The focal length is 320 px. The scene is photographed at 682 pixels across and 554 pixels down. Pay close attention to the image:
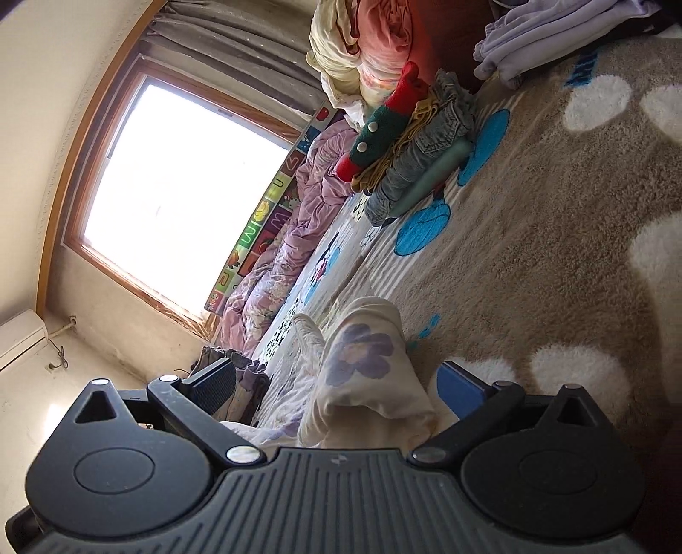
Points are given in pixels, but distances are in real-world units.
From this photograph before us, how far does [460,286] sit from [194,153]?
2137 millimetres

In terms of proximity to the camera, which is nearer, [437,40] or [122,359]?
[437,40]

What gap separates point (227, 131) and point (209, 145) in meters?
0.149

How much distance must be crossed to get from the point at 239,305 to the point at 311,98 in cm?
129.6

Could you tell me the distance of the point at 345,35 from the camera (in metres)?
0.502

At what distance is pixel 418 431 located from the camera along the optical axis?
0.167 metres

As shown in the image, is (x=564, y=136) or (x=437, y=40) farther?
(x=437, y=40)

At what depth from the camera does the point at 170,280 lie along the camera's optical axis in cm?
207.7

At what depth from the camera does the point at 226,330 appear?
183.9 cm

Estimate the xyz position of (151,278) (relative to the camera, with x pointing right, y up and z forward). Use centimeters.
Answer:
(-136.5, 7.2, 206.8)

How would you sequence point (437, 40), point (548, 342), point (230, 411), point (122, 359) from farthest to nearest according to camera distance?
point (122, 359)
point (230, 411)
point (437, 40)
point (548, 342)

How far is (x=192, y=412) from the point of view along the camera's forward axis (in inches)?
2.69

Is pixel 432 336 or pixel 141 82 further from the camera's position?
pixel 141 82

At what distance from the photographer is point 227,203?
6.391 ft

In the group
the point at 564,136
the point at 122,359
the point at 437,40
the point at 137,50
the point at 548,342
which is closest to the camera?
the point at 548,342

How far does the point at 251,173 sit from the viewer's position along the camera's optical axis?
75.17 inches

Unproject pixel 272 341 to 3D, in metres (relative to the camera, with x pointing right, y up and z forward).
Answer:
(-0.236, -0.196, 1.136)

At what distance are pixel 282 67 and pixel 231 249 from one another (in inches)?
47.73

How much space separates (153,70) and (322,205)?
160.9cm

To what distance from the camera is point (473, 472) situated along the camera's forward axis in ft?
0.157

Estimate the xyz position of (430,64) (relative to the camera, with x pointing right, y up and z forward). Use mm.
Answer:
(161, 385, 430)

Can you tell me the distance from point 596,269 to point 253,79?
1.989m

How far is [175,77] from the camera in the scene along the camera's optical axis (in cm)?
156.5
